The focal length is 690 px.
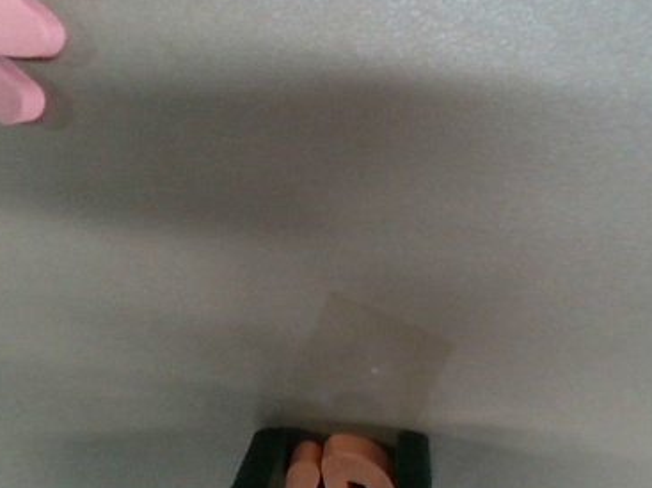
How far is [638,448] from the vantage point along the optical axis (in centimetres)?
15.0

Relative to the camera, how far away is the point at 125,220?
0.486 ft

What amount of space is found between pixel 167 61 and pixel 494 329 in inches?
3.43

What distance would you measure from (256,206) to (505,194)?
0.169 feet

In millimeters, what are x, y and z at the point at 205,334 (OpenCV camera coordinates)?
(-26, 20, 153)

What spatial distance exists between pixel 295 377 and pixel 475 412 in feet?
0.133

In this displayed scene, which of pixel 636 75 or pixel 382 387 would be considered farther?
pixel 382 387

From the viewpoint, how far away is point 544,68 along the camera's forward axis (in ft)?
0.430

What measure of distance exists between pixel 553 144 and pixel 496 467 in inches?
2.92

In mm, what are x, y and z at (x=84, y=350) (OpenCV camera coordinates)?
(-53, 23, 157)

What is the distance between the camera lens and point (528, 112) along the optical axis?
0.134m

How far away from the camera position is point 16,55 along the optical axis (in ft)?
0.442

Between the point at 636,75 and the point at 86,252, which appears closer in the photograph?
the point at 636,75

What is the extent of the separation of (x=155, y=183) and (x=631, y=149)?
0.098 metres

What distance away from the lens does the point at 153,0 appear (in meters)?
0.136

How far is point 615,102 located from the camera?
5.17 inches

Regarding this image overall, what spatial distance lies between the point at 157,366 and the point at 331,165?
0.060 metres

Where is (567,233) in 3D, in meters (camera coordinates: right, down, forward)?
(0.050, -0.002, 0.139)

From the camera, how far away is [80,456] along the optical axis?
16.4 centimetres

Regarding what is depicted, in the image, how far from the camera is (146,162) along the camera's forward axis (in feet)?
0.473

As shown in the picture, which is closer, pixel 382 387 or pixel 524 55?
pixel 524 55
